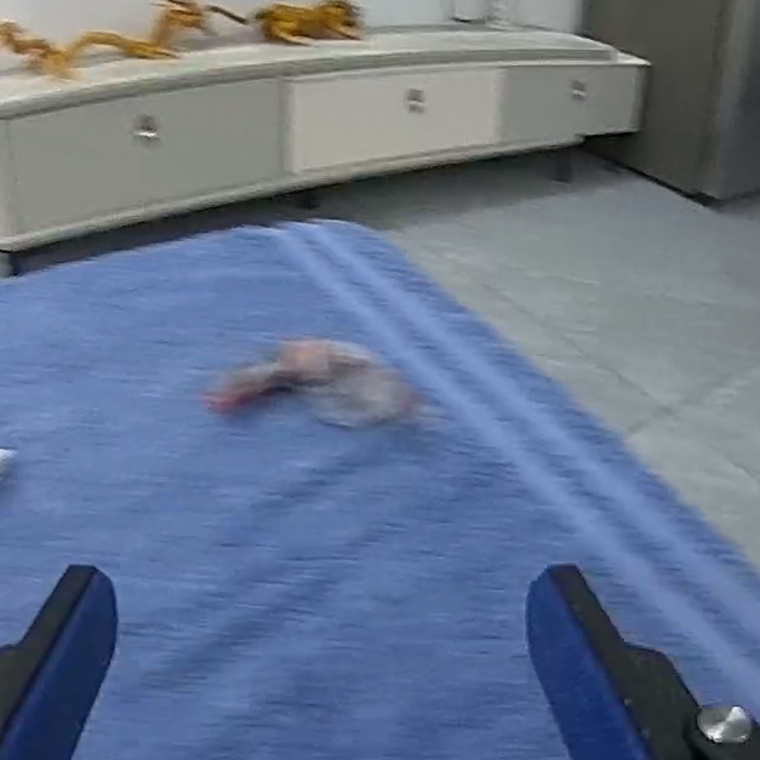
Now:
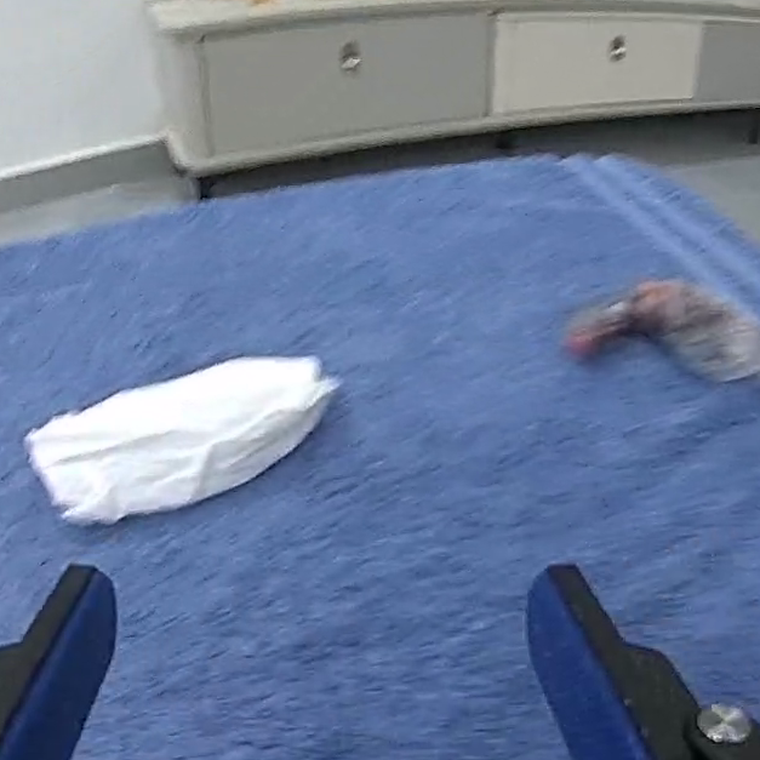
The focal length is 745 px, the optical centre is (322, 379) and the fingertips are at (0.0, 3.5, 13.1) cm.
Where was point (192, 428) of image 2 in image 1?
out of view
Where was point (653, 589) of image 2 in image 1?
[251, 615]
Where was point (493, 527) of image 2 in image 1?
[120, 566]
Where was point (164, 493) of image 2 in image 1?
out of view
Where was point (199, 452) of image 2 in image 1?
out of view
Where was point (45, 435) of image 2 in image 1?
out of view
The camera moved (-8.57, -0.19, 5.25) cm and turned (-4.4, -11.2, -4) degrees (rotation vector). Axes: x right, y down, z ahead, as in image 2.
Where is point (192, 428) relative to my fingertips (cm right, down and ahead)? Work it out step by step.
In image 1: out of view, so can't triangulate
Depth ≈ 25.8 cm
Right of the camera = (x - centre x) × depth / focal length = (192 - 322) × 25.8 / 745 = -4.5 cm
Down from the camera = (y - centre y) × depth / focal length = (428 - 379) × 25.8 / 745 = 1.7 cm
From the fingertips = (right, down, depth) - fingertips = (-4.5, 1.7, 25.8) - (0.0, 3.5, 13.1) = (-4.5, -1.8, 12.7) cm
Between the fingers? no
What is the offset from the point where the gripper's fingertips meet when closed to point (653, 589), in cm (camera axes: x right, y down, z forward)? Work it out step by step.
In image 1: (251, 615)
Lens distortion: too large to triangulate
Depth ≈ 21.6 cm
Right of the camera ≈ 10.7 cm
Down from the camera ≈ 6.8 cm
From the fingertips = (right, down, depth) - fingertips = (10.7, 6.8, 21.6) - (0.0, 3.5, 13.1) = (10.7, 3.3, 8.5) cm
Between the fingers? no
